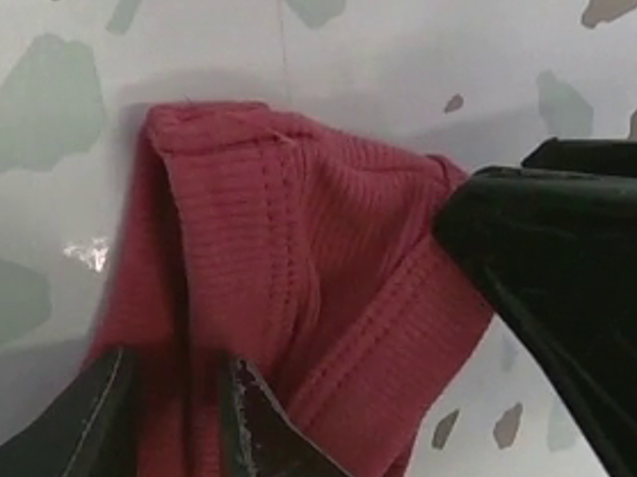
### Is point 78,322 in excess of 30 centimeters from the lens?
No

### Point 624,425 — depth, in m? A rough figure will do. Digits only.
0.13

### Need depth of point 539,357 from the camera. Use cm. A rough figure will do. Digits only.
14

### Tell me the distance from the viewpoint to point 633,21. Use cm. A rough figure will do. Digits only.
21

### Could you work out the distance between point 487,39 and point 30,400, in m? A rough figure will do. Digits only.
0.11

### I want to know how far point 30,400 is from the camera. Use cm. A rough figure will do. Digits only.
14

